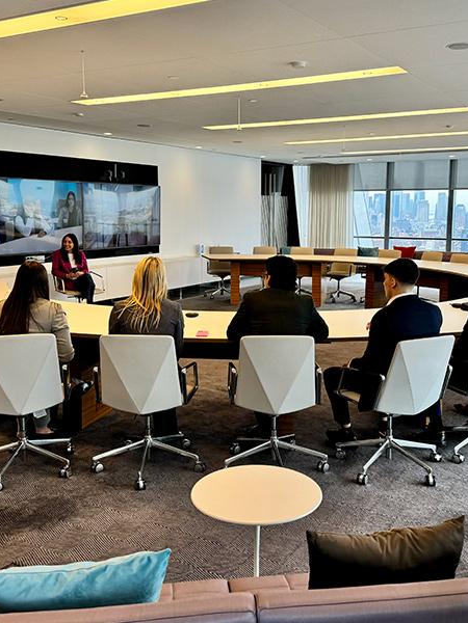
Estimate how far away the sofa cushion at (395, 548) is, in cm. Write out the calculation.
Opposite edges: (308, 560), (463, 546)
Real size ≈ 38.6 cm
Size in the image = sqrt((463 - 308)^2 + (560 - 546)^2) = 156 px
Focal length ≈ 660 px
Depth = focal length * real size / size in the image = 660 * 38.6 / 156 = 163.3 cm
